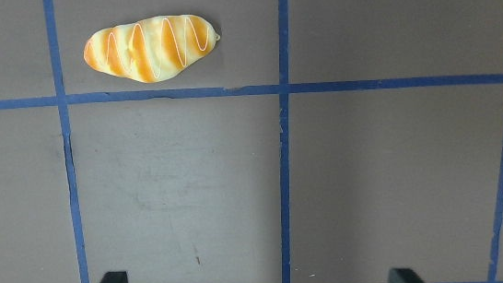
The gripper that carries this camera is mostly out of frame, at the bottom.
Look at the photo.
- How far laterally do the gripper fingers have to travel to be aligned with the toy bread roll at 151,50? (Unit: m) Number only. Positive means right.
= -0.090
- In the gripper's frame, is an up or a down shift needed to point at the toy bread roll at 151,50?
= up
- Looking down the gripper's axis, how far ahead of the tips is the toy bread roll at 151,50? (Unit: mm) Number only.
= 274
